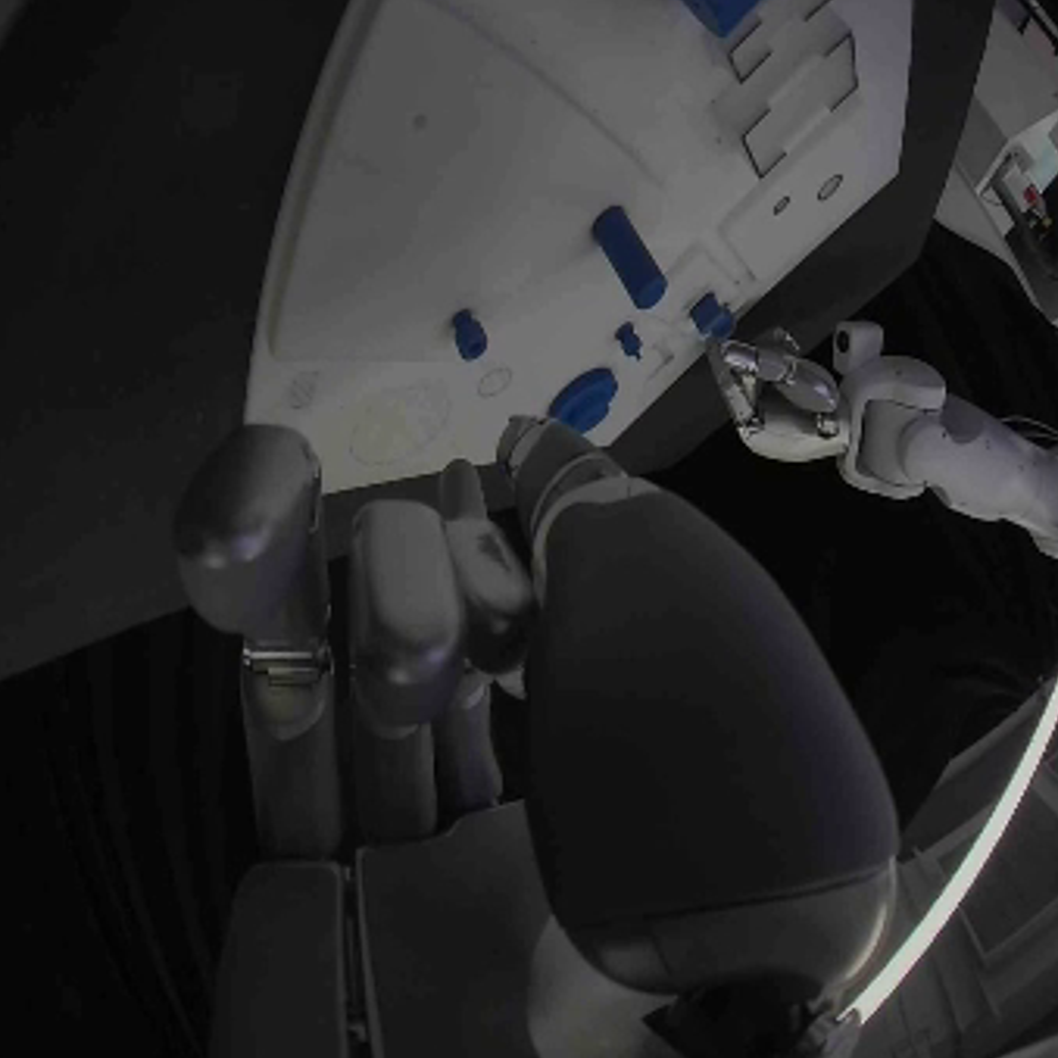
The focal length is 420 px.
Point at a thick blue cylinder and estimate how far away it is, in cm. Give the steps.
Pixel: (619, 238)
Endpoints: (602, 213), (655, 301)
Apparent size = √((655 - 602)² + (301 - 213)²) = 103 px
Real size ≈ 4.0 cm
Depth = focal length · real size / apparent size = 420 · 4.0 / 103 = 16.3 cm
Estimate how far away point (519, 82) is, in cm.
9.5
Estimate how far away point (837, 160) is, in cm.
20.0
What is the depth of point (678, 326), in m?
0.303
